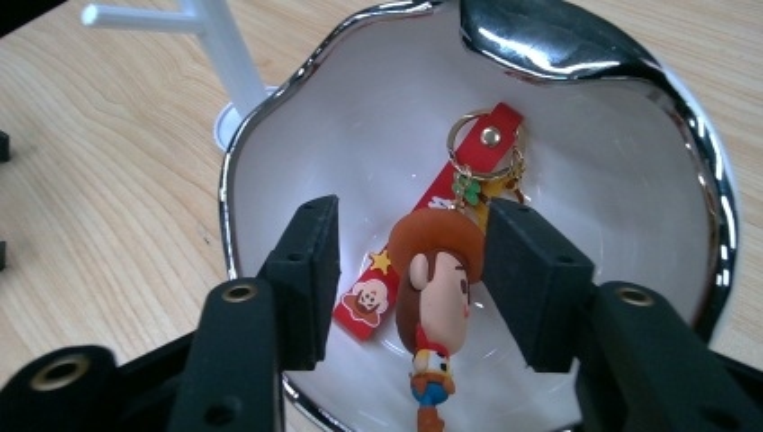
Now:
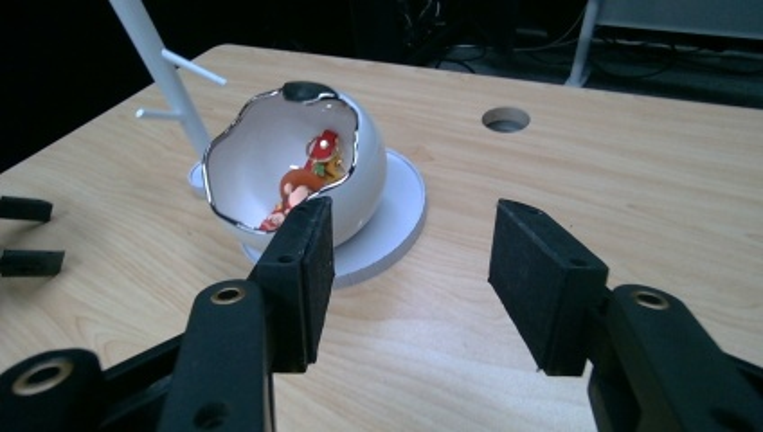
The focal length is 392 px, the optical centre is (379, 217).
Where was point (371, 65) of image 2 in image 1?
out of view
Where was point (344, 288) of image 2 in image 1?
out of view
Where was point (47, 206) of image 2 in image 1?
[3, 139]
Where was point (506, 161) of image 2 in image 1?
out of view
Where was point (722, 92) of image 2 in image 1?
out of view
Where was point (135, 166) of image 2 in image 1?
[142, 81]
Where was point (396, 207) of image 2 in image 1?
hidden
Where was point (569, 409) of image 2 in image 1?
out of view
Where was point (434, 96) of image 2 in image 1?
[666, 27]
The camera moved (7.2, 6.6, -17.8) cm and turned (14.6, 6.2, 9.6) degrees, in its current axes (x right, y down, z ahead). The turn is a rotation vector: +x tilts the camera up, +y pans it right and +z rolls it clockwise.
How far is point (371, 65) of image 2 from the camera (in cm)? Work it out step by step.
In image 1: out of view, so can't triangulate
Depth by eye ≈ 54.9 cm
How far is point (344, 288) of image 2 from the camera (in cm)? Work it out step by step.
In image 1: out of view, so can't triangulate
Depth by eye ≈ 29.5 cm
